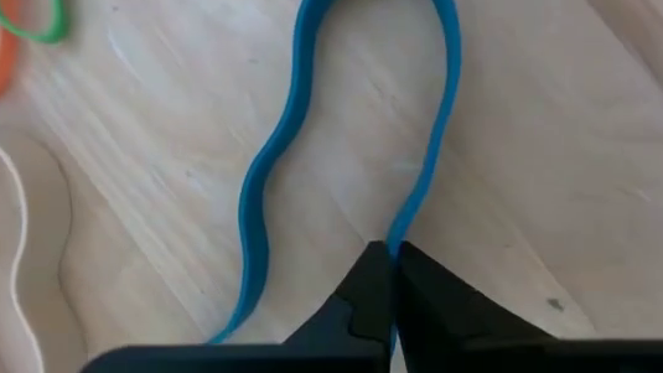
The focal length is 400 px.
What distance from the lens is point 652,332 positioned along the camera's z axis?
9.7cm

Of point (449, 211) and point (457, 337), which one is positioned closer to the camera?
point (457, 337)

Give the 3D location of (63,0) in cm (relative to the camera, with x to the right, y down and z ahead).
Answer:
(-8.1, -5.7, 12.4)

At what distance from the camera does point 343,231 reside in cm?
11.2

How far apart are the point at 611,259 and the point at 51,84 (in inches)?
6.62

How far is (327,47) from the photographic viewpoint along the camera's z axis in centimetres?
10.8

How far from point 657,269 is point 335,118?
0.090m

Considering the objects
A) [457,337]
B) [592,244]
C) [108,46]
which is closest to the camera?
[457,337]

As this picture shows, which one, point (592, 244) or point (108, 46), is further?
point (108, 46)

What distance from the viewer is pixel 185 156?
12.0 centimetres

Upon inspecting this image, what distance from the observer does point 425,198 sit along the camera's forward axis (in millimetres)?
107

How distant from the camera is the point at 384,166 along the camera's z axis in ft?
0.353

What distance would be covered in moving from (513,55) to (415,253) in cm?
5.5

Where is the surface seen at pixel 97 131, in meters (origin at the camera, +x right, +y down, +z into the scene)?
(-0.072, -0.017, 0.125)

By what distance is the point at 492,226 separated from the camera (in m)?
0.103

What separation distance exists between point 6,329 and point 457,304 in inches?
5.98

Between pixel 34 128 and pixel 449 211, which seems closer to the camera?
pixel 449 211

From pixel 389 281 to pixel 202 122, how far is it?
72mm

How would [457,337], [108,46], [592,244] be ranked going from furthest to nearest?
[108,46], [592,244], [457,337]

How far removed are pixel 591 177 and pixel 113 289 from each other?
0.466ft

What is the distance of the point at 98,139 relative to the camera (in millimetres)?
126

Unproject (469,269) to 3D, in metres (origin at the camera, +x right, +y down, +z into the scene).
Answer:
(0.037, 0.022, 0.105)

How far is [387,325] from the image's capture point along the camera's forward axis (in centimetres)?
6.3
